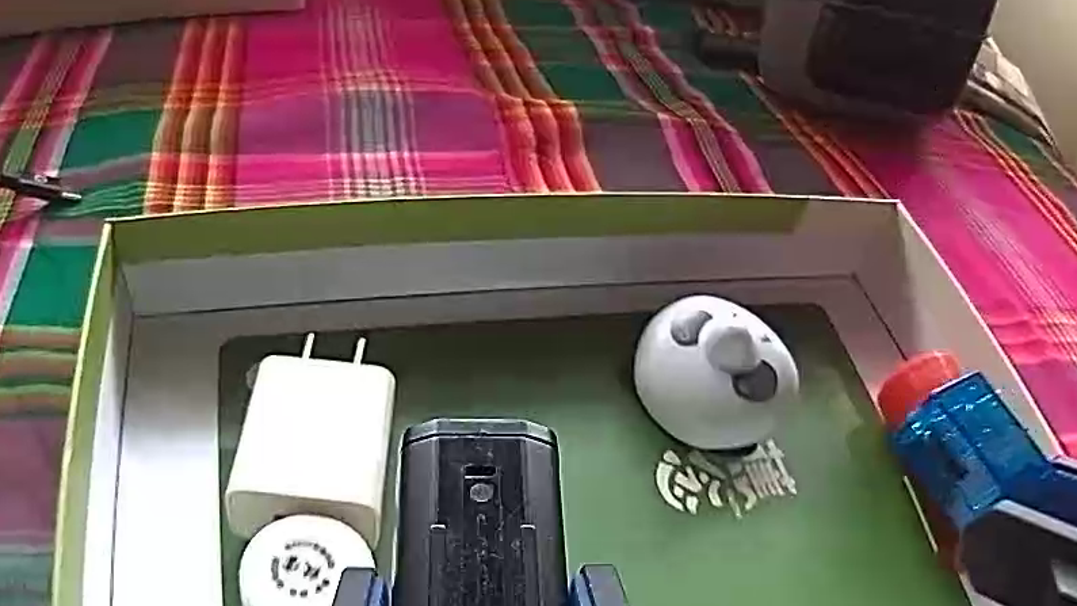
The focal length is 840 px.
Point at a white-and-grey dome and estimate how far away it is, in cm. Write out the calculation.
Location: (717, 372)
Edges: (643, 328), (782, 421)
Span in pixels = √((782 − 643)² + (421 − 328)²) = 167 px
Actual span ≈ 4.4 cm
Distance = focal length × actual span / span in pixels = 840 × 4.4 / 167 = 22.1 cm
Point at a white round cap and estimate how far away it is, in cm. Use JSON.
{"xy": [302, 578], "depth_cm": 15.6}
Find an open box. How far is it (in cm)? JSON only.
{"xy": [472, 229], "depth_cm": 22.2}
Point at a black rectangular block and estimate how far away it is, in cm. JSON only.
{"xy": [478, 595], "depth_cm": 11.1}
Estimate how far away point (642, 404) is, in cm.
22.1
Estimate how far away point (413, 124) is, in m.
0.30
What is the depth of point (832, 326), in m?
0.25
